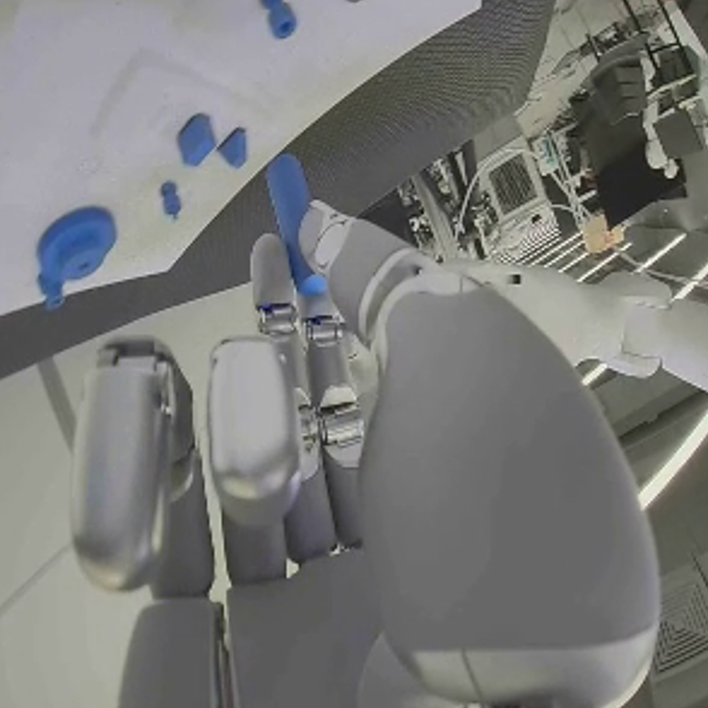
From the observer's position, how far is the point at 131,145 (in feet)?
0.51

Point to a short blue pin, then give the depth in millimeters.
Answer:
(280, 10), 117 millimeters

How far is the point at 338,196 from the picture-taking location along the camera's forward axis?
1.469ft

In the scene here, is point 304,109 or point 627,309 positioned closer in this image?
point 304,109

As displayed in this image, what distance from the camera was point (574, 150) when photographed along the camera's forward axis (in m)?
2.40

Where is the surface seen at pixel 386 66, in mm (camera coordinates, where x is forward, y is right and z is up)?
(222, 21, 186)

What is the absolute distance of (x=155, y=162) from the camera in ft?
0.59

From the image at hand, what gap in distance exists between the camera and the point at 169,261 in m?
0.33

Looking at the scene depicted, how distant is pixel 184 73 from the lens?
0.439 ft

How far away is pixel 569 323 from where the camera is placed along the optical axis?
1.077 ft

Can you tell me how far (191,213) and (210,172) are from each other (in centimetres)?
5.2

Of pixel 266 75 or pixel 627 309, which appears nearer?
pixel 266 75

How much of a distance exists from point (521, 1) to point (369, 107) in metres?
0.16

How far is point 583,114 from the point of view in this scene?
76.60 inches

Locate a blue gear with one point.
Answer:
[75, 242]

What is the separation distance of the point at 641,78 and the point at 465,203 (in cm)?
169.1

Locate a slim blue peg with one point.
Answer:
(290, 198)

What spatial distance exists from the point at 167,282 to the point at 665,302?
649 millimetres

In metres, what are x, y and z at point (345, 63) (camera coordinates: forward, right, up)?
(0.197, -0.010, 0.165)

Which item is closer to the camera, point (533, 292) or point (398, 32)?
point (398, 32)
